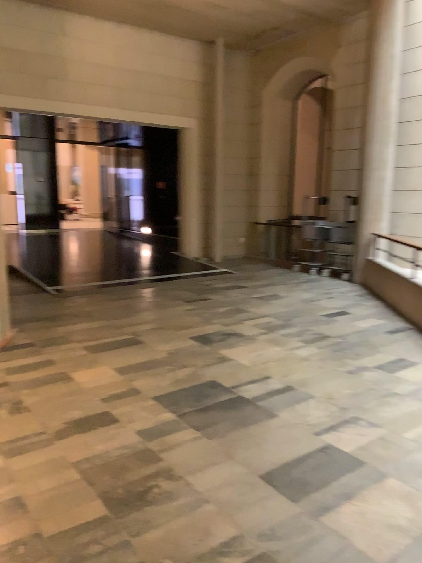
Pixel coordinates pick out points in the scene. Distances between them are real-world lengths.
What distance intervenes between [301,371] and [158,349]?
1413 mm

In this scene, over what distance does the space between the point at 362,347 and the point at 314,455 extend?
7.06 feet

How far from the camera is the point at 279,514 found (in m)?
2.25

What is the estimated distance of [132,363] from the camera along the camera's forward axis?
4246 millimetres

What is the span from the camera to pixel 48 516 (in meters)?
2.24

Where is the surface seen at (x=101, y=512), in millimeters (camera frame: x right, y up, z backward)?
(-536, -1125, -2270)

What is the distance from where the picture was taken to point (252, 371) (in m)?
4.07

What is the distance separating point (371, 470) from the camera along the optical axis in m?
2.62

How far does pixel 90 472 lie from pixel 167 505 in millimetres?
528

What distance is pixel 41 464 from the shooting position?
266 cm

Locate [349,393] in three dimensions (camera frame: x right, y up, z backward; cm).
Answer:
(106, -88, -363)

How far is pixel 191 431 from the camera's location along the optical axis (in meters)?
3.05

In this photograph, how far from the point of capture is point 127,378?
3.90 metres

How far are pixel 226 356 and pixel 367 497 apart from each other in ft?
7.19

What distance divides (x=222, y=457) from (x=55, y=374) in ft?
6.07

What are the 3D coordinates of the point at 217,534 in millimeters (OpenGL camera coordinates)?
(26, -1148, -2117)

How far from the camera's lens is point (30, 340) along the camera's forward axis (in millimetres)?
4742
